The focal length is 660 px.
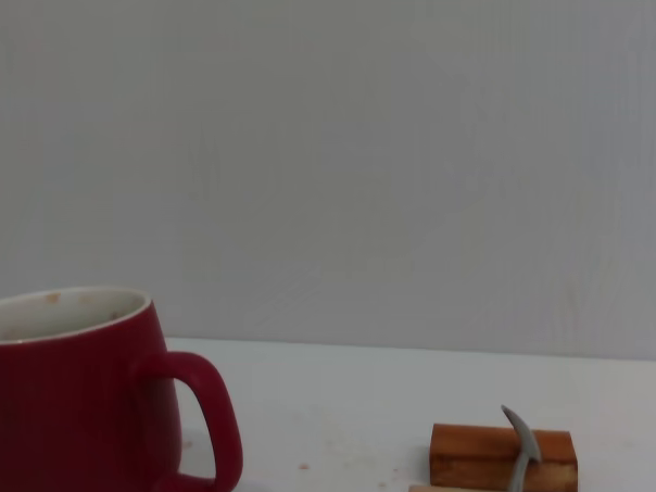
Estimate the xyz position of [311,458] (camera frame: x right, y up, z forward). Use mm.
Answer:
(-8, -103, 319)

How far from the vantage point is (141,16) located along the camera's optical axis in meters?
0.45

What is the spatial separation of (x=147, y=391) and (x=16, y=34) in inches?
13.43

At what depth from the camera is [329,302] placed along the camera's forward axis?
1.544 ft

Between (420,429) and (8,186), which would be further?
(8,186)

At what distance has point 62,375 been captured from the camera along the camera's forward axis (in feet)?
0.76

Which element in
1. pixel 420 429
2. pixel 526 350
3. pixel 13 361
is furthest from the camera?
pixel 526 350

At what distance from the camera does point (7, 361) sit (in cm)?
23.1

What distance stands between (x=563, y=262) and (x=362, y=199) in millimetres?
136

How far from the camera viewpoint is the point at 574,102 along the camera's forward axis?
399 mm

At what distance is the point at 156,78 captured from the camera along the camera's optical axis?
45.8 centimetres

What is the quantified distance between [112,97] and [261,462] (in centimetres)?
28.5

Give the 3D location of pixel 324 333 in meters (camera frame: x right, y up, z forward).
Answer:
(-0.003, -0.064, 0.477)

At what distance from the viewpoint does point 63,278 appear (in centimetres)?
52.4

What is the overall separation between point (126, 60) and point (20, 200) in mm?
146

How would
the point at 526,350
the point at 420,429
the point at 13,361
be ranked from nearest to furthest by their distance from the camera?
the point at 13,361 → the point at 420,429 → the point at 526,350

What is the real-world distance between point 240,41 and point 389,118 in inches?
4.38

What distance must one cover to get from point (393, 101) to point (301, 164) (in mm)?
76

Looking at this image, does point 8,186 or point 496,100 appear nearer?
point 496,100

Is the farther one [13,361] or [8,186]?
[8,186]

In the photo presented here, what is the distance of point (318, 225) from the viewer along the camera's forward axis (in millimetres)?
458

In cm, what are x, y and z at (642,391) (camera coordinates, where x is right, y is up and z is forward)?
(18.0, -8.3, 38.0)

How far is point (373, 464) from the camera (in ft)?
1.02
